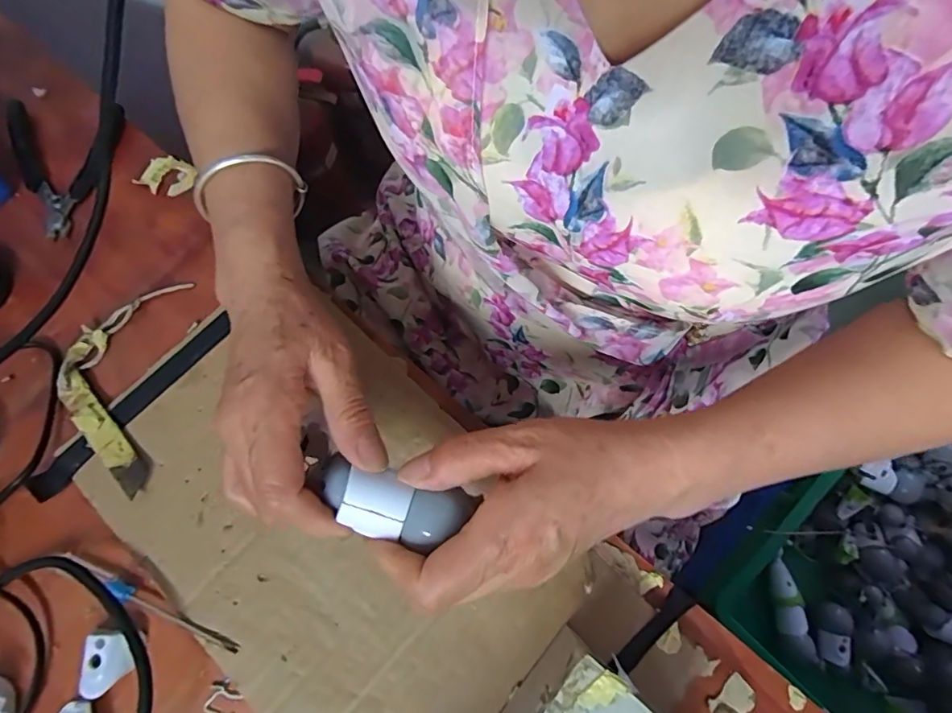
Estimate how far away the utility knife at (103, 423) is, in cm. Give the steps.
Edges: (83, 326), (135, 495)
Physical size across the line of sight ~ 11.6 cm
Size in pixels = sqrt((135 - 83)**2 + (495 - 326)**2) = 177 px
Focal length ~ 500 px
Distance from the camera = focal length * physical size / size in pixels = 500 * 11.6 / 177 = 32.8 cm
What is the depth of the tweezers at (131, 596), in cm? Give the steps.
Edges: (59, 554), (235, 653)
Physical size across the line of sight ~ 11.9 cm
Size in pixels = sqrt((235 - 59)**2 + (653 - 554)**2) = 202 px
Distance from the camera = focal length * physical size / size in pixels = 500 * 11.9 / 202 = 29.5 cm
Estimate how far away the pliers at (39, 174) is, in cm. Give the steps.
Edges: (117, 104), (53, 239)
Physical size across the line of sight ~ 11.7 cm
Size in pixels = sqrt((117 - 53)**2 + (239 - 104)**2) = 149 px
Distance from the camera = focal length * physical size / size in pixels = 500 * 11.7 / 149 = 39.3 cm
